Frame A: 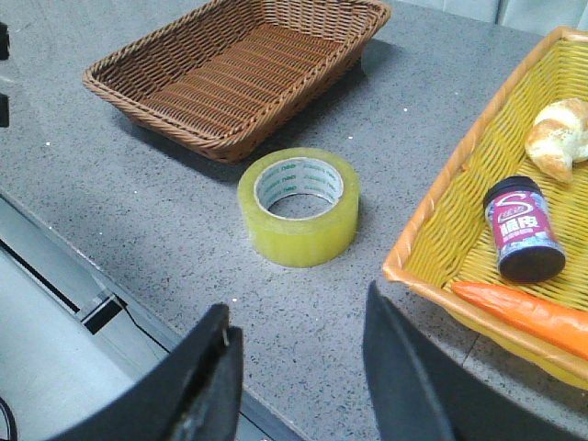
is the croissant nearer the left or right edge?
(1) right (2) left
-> (1) right
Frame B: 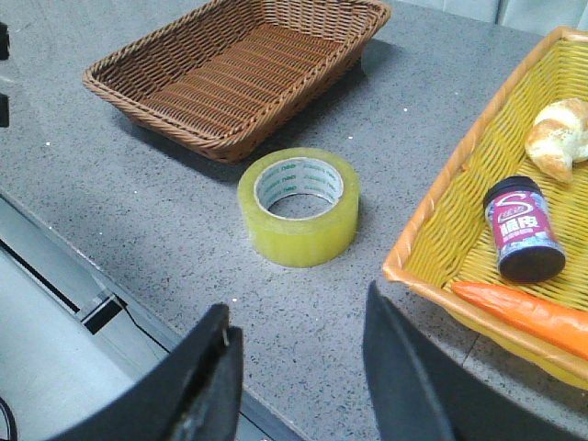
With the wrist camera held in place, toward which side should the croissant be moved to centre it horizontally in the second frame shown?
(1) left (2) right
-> (1) left
